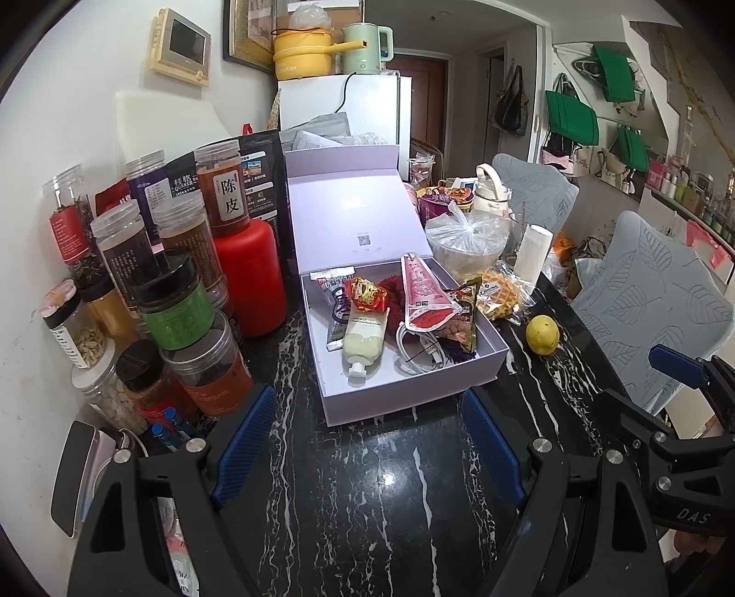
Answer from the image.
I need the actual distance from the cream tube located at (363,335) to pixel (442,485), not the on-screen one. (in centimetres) Around 20.2 centimetres.
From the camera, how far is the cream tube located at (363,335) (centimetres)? About 35.3 centimetres from the camera.
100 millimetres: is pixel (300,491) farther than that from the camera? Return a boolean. True
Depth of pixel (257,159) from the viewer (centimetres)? It's roughly 37.4 centimetres from the lens.
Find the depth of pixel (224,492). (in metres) It's about 0.061 metres away.
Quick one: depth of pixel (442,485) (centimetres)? That's 23.6 centimetres.
